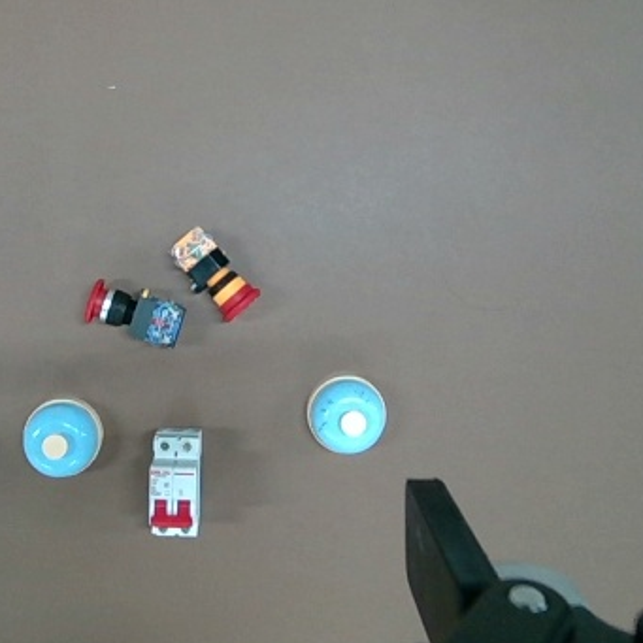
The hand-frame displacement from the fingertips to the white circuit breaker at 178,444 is 3.2 cm left, 15.4 cm down and 39.0 cm forward.
